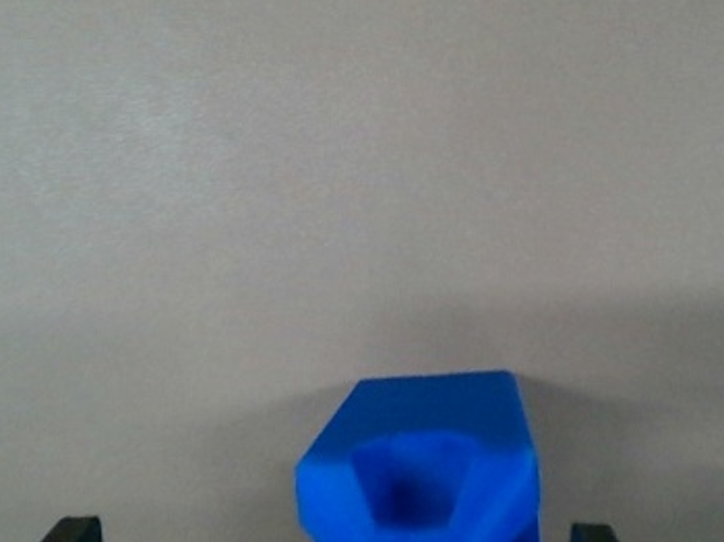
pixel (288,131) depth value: 23 cm
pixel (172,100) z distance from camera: 23 cm
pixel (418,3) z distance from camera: 22 cm
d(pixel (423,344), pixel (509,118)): 7 cm
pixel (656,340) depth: 21 cm
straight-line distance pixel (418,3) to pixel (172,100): 8 cm
